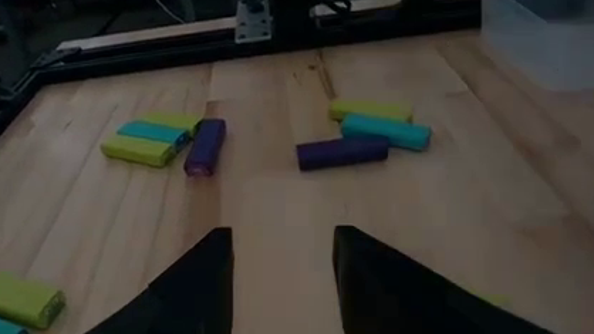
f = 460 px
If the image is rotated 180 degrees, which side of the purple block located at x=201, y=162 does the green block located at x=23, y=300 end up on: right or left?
right
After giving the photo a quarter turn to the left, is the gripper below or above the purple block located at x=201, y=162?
above
